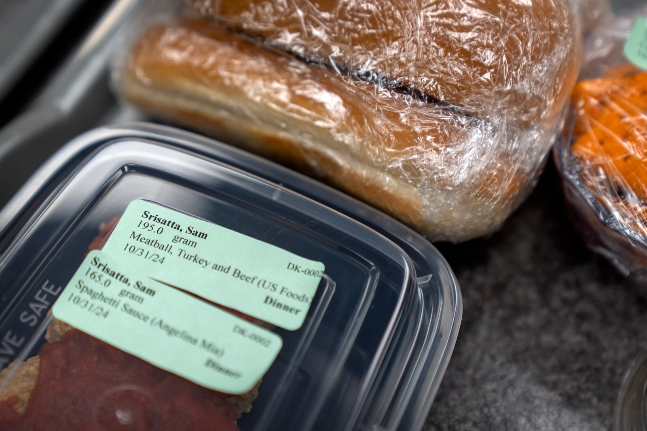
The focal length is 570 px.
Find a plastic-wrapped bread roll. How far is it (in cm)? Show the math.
Position in the image: (338, 127)
Endpoints: (131, 56), (523, 195)
Size in pixels = √((523 − 131)² + (195 − 56)²) = 416 px
Physical size ≈ 14.5 cm
Distance = focal length × physical size / size in pixels = 570 × 14.5 / 416 = 19.9 cm
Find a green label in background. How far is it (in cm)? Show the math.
Position in the image: (166, 326)
Endpoints: (67, 285), (267, 368)
Size in pixels = √((267 − 67)² + (368 − 285)²) = 217 px
Physical size ≈ 6.4 cm
Distance = focal length × physical size / size in pixels = 570 × 6.4 / 217 = 16.8 cm
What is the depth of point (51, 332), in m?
0.174
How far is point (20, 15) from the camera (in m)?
0.261
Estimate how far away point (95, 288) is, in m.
0.175
